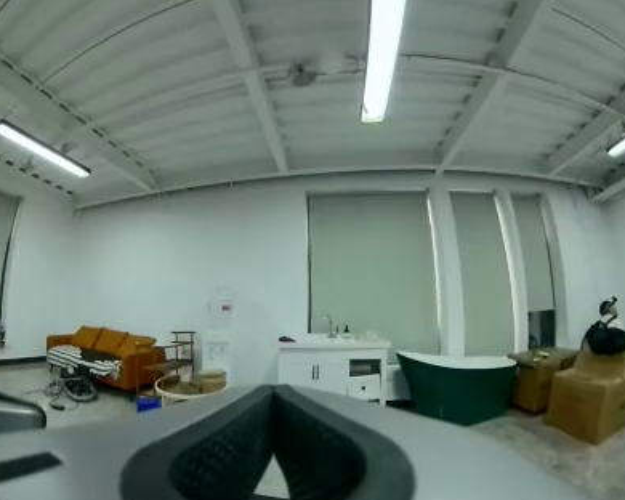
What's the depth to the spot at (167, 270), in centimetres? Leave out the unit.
292.4
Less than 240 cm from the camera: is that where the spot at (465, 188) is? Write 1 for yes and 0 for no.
0
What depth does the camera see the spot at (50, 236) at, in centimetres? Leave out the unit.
256.6
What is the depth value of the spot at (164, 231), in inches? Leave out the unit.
120.9
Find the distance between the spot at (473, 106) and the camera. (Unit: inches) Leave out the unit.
77.3
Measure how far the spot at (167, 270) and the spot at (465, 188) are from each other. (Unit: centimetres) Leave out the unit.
418.0
